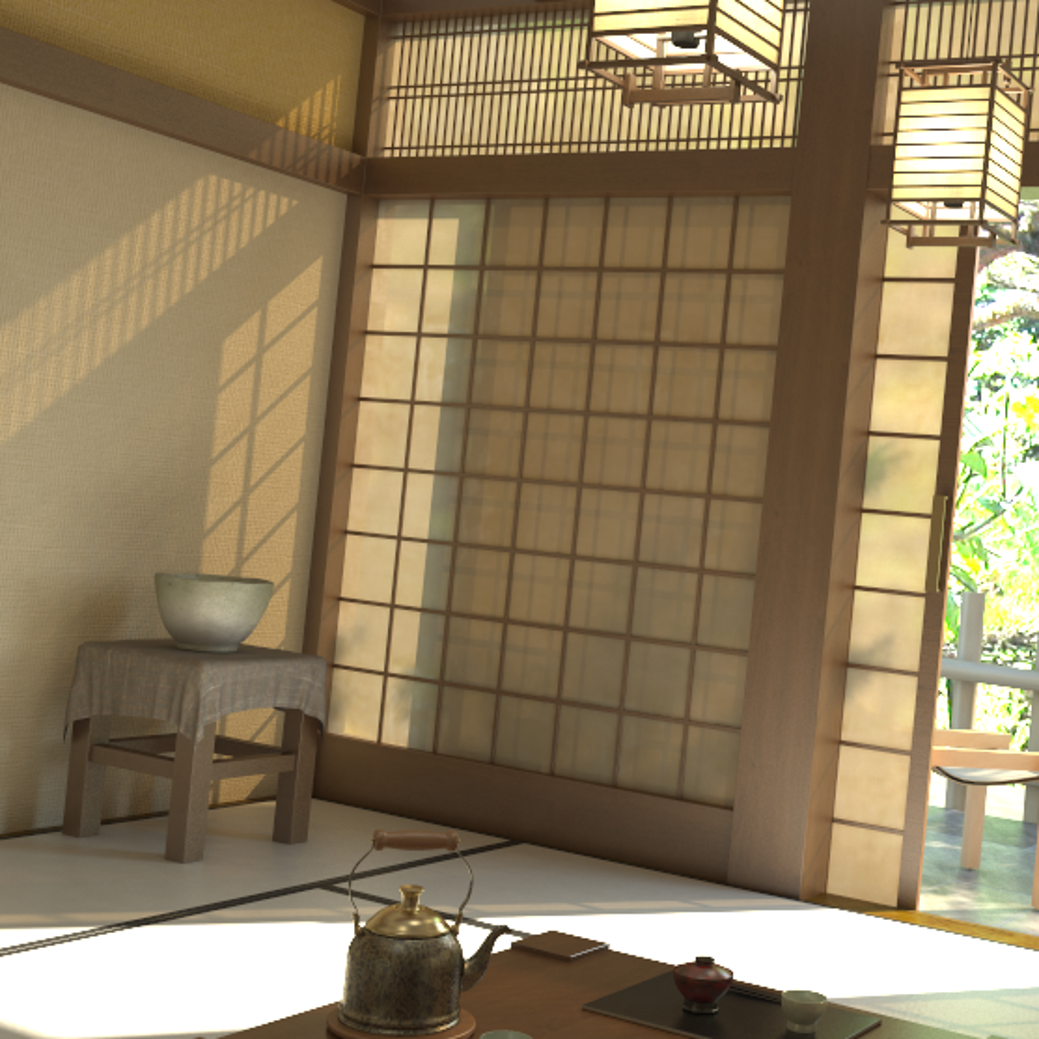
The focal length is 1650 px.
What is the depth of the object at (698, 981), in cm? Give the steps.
Endpoints: (672, 975), (733, 975)
Physical size ~ 10.0 cm
Size in pixels = 733 - 672 = 61 px
Distance = focal length * physical size / size in pixels = 1650 * 10.0 / 61 = 270.5 cm
